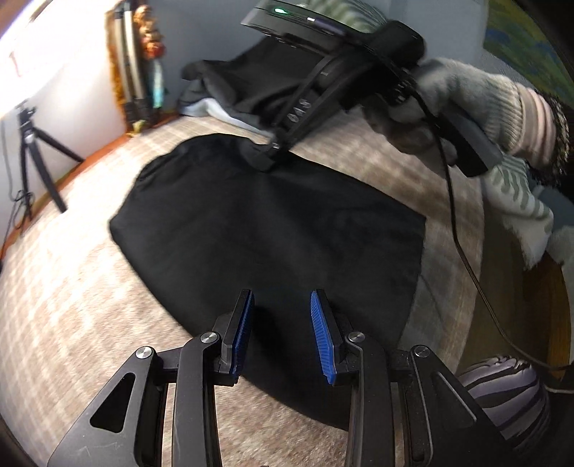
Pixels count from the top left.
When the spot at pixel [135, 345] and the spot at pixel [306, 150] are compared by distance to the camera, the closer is the spot at pixel [135, 345].
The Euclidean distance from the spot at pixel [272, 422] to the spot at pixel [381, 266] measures 13.9 cm.
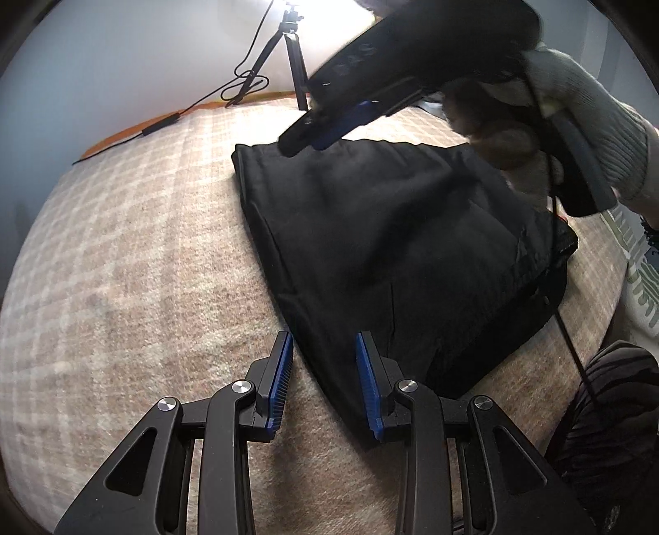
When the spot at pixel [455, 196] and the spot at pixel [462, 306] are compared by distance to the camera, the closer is the spot at pixel [462, 306].
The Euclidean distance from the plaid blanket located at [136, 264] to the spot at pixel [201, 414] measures 14.6 cm.
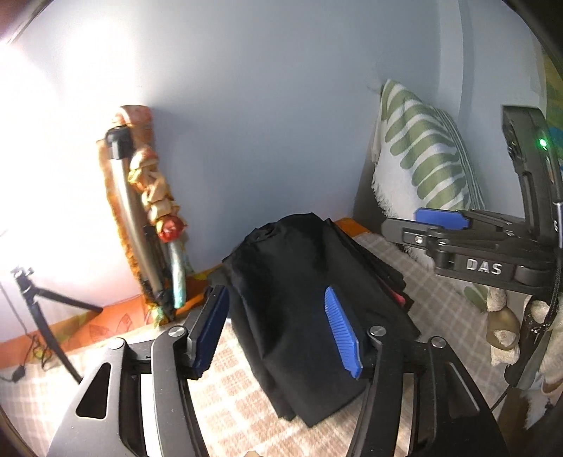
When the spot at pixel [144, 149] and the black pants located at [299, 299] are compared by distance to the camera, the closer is the spot at pixel [144, 149].
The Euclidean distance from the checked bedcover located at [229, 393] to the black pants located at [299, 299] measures 16.6 cm.
